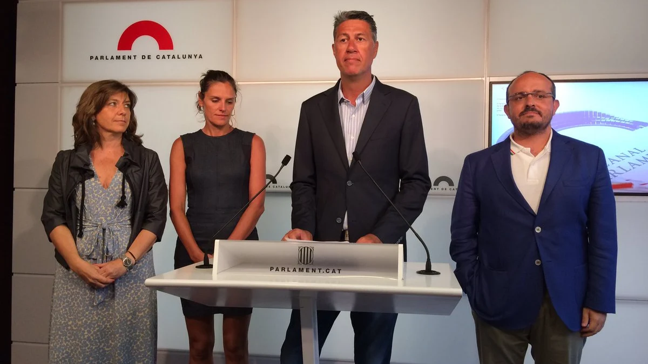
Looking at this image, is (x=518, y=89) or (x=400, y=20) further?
(x=400, y=20)

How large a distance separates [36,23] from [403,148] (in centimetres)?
321

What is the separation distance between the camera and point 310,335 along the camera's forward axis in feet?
5.95

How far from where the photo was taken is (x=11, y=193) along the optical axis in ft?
13.8

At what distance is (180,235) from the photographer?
2.77m

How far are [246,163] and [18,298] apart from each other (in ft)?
8.01

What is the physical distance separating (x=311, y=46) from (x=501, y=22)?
1251 mm

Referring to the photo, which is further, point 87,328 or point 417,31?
point 417,31

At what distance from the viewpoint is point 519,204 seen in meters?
2.27

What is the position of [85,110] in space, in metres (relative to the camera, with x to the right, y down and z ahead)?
(-1.09, -0.33, 2.62)

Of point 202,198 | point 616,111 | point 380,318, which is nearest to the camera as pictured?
point 380,318

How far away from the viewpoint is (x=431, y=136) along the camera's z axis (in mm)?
3719

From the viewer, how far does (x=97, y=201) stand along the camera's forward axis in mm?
2555

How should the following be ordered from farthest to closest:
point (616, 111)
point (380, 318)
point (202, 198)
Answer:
point (616, 111)
point (202, 198)
point (380, 318)

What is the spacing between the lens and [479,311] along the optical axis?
2.35 m

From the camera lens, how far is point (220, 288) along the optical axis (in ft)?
5.03

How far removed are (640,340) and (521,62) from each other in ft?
6.27

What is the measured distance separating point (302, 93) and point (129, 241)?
67.4 inches

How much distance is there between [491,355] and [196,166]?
5.29 ft

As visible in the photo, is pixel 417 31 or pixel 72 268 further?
pixel 417 31

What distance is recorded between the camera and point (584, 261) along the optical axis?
7.39ft

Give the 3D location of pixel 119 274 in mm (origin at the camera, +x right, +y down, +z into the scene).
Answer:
(-894, 405, 2492)

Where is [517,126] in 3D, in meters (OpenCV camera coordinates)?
(0.81, -0.23, 2.40)
